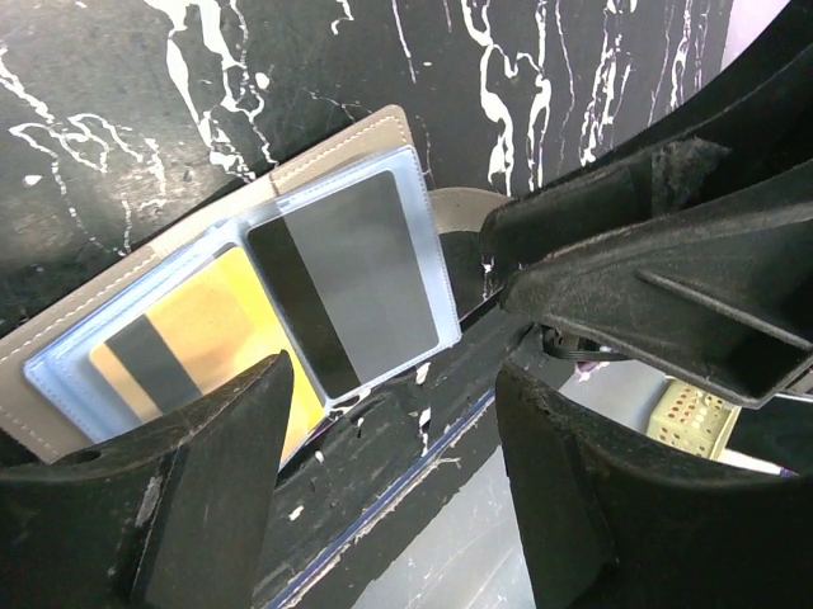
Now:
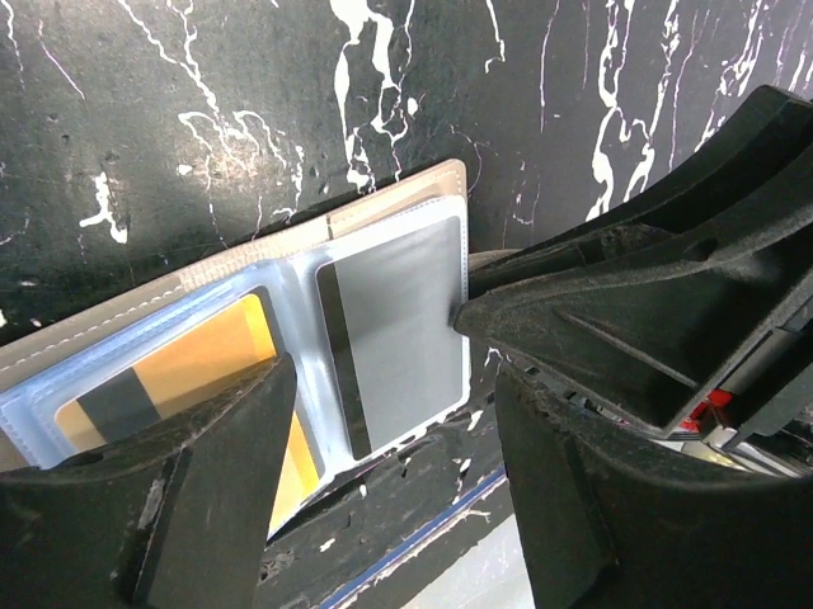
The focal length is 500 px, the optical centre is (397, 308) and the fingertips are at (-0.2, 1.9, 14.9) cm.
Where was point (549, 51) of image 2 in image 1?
[400, 2]
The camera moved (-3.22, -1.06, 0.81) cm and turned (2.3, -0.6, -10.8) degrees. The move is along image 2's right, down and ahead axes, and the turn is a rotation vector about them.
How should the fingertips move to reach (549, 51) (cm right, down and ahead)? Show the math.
Same point in image 1: (400, 2)
Lens distortion: small
Without the rotation = (400, 2) rotated by (-2.3, 0.6, 10.8) degrees = (459, 35)
Disparity in x = 459 - 549 = -90 px
Pixels from centre = 459 - 397 = 62 px
Depth = (focal length · move right - pixels from centre · move ahead) / disparity = (500 · (-3.22) - 62 · 0.81) / (-90) = (-1610 - 50.22) / (-90) = -1660.22 / (-90) = 18.4 cm
Right of the camera ≈ 5.7 cm
Down from the camera ≈ -9.6 cm
Offset = (right, down, depth) - fingertips = (5.7, -9.6, 18.4) - (-0.2, 1.9, 14.9) = (5.9, -11.5, 3.5) cm
If I closed now, would that point be between the fingertips? no
